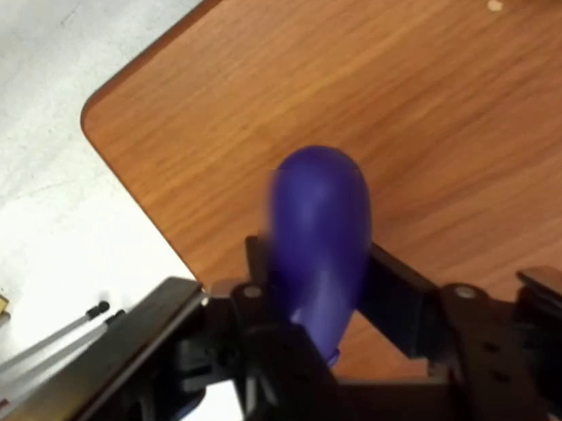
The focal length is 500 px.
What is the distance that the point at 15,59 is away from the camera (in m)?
0.966

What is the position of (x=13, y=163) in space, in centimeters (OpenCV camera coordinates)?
(-58.5, -10.4, 103.8)

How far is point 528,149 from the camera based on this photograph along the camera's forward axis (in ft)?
0.823

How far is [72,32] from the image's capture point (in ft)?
3.080

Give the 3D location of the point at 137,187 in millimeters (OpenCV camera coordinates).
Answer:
(-80, -13, 273)

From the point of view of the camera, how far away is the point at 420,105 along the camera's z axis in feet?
0.813

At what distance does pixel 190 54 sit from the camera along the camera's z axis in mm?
248

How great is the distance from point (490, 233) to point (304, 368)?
202 millimetres

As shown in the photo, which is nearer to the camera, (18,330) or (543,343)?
(543,343)

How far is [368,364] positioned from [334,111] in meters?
0.147

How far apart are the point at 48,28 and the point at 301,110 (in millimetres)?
885

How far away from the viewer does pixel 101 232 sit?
108.3 cm

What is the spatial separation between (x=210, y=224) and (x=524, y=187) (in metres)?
0.160

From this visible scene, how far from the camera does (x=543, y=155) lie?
0.251 meters

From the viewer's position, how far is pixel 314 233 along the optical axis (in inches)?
6.01

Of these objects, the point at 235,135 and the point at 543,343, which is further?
the point at 235,135

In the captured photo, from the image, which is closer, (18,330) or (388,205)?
(388,205)

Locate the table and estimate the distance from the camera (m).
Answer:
[473, 141], 0.251 m
